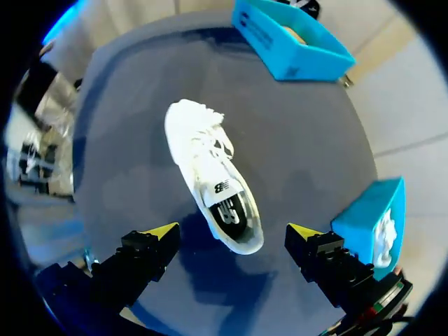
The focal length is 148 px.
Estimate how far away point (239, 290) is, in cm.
26.5
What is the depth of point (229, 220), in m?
0.246
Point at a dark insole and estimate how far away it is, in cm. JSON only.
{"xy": [227, 210], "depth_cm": 24.9}
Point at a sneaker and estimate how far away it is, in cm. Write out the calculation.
Pixel: (210, 176)
Endpoints: (187, 187), (237, 169)
Span in pixels = √((237 - 187)² + (187 - 169)²) = 53 px
Real span ≈ 7.3 cm
Distance = focal length · real span / span in pixels = 148 · 7.3 / 53 = 20.4 cm
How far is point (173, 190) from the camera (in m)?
0.275
